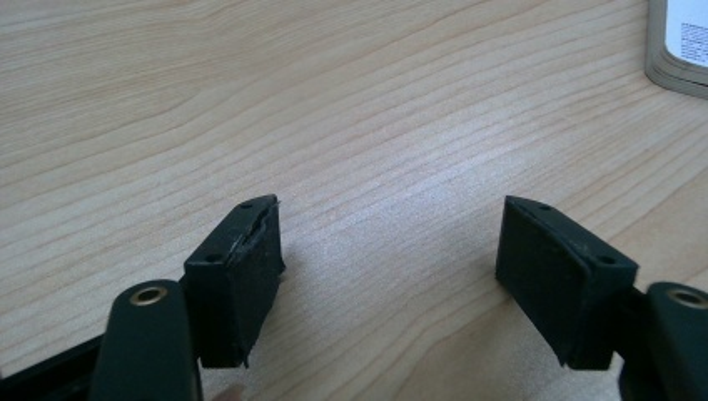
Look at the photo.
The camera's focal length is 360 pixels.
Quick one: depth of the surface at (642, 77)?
Maybe 14.8 cm.

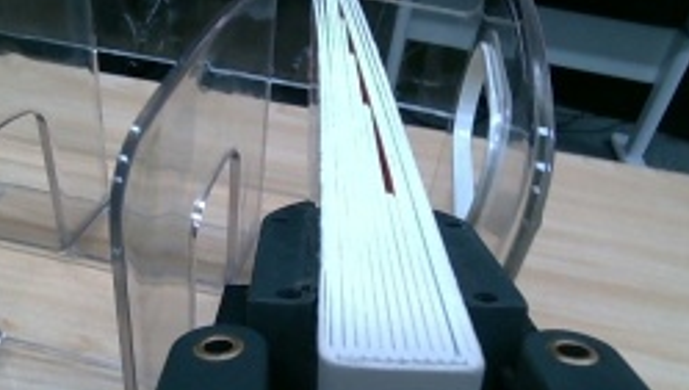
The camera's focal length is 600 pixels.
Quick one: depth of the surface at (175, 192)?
Maybe 15.5 cm.

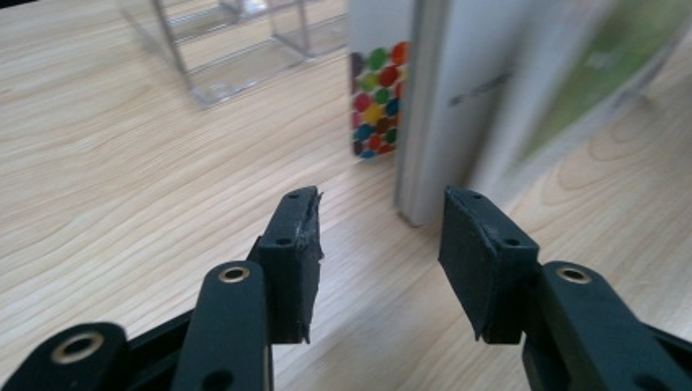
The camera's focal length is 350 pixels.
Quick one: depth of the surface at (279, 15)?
Maybe 27.6 cm.

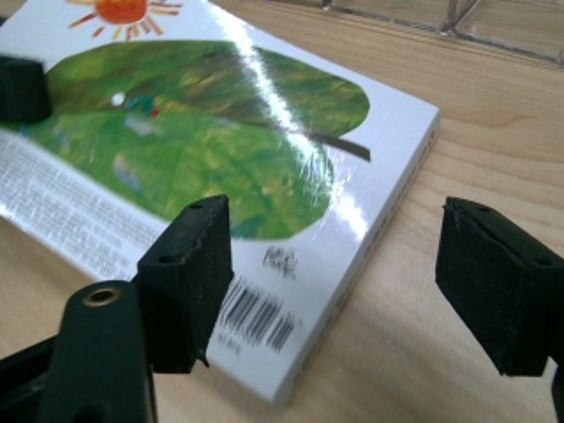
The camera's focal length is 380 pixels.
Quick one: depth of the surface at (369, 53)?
Maybe 21.3 cm.

